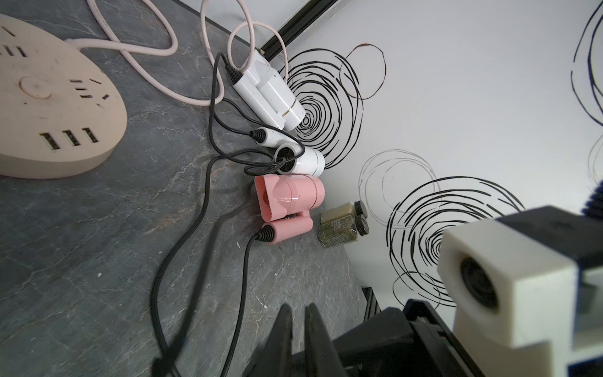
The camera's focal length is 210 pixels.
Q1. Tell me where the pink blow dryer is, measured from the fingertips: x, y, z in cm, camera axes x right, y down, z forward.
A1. (-1.8, -4.5, 24.1)

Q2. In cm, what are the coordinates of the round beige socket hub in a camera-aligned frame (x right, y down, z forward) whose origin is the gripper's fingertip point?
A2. (-17.7, -10.1, 6.4)

